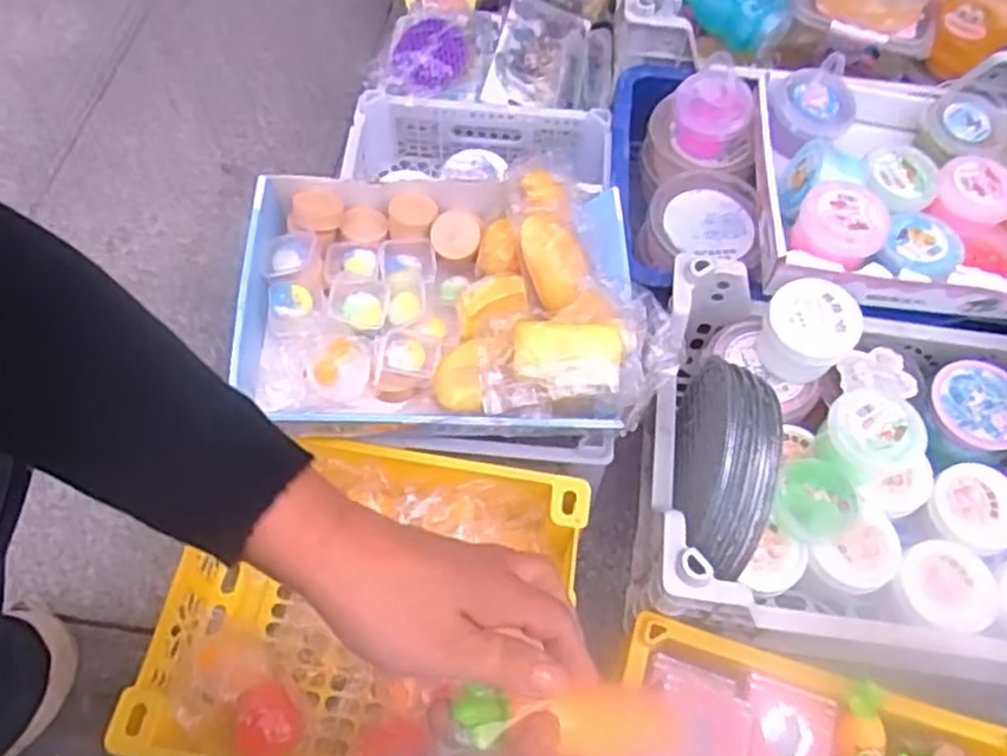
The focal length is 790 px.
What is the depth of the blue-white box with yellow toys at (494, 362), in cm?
63.4
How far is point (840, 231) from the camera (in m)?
0.629
